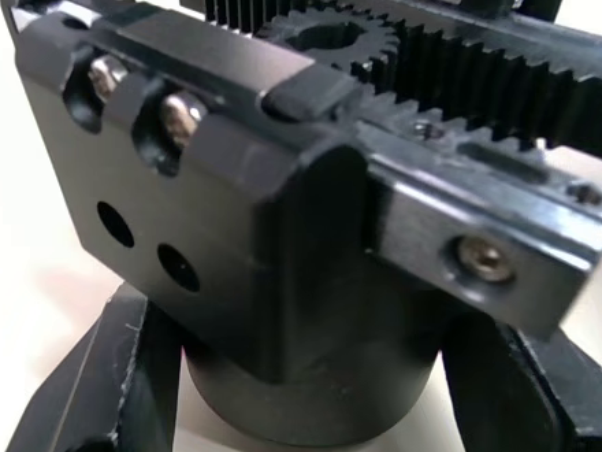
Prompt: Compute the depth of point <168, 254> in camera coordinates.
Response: The camera is 2.4 in from point <168, 254>.

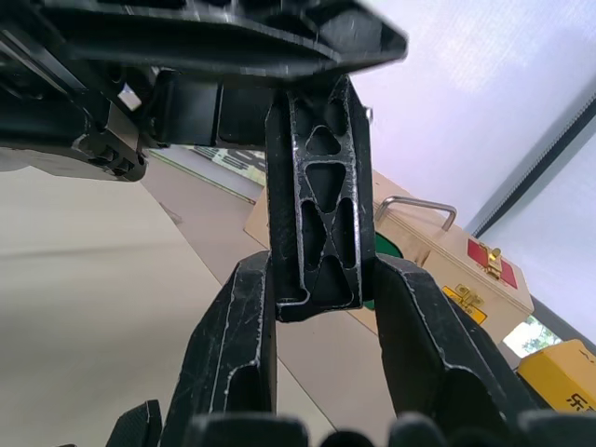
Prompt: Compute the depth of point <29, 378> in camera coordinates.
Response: The camera is 8.5 in from point <29, 378>.

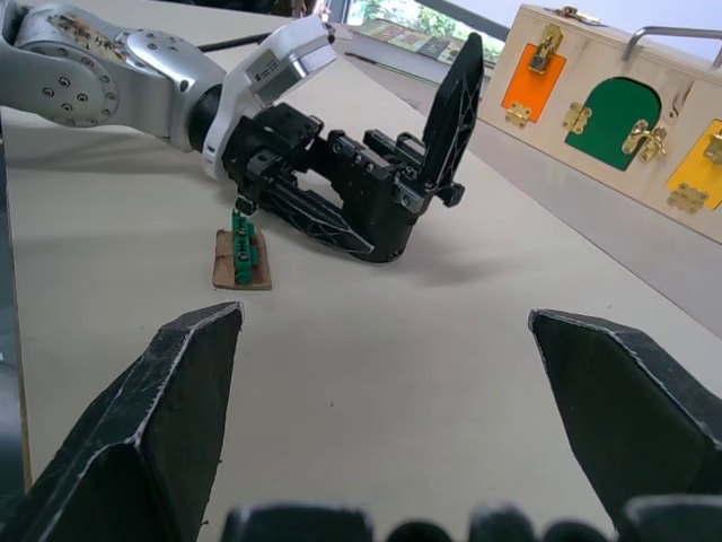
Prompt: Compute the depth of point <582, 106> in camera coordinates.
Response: The camera is 18.8 in from point <582, 106>.

